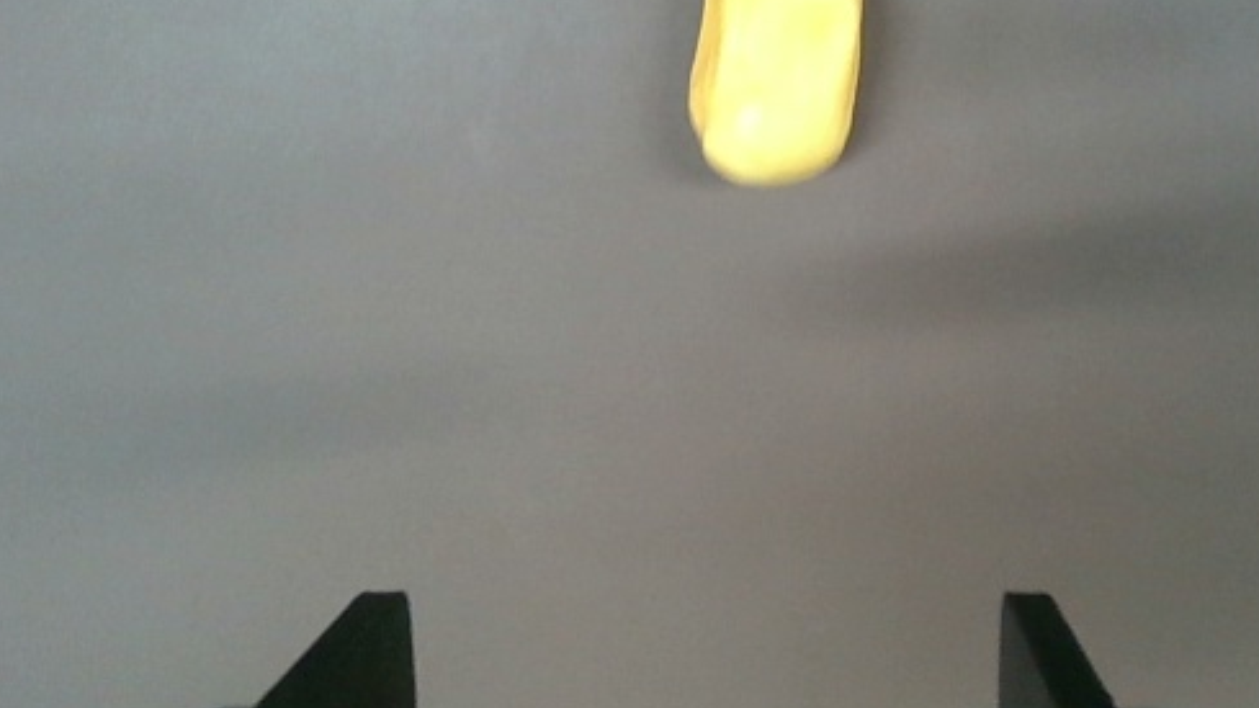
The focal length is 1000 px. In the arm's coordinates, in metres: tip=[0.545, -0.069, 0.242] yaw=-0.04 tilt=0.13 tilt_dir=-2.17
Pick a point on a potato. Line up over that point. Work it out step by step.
Potato: pixel (778, 42)
Where the gripper would land: (783, 325)
Error right in the image ≈ 0.003 m
Error up in the image ≈ 0.106 m
Image right, in the arm's axes = (cos(yaw), sin(yaw)) = (cos(-0.04), sin(-0.04)) = (0.999, -0.040)
Image up, in the arm's axes = (-sin(yaw), cos(yaw)) = (0.040, 0.999)
Move = error right * image right + error up * image up = 0.003 * (0.999, -0.040) + 0.106 * (0.040, 0.999) = (0.007, 0.106) m
Target = tip + move = (0.545, -0.069) + (0.007, 0.106) = (0.552, 0.037) m
Distance to move = sqrt(0.007^2 + 0.106^2) = 0.106 m
Already lined up (within 0.02 m)? 0.106 >= 0.02, so no
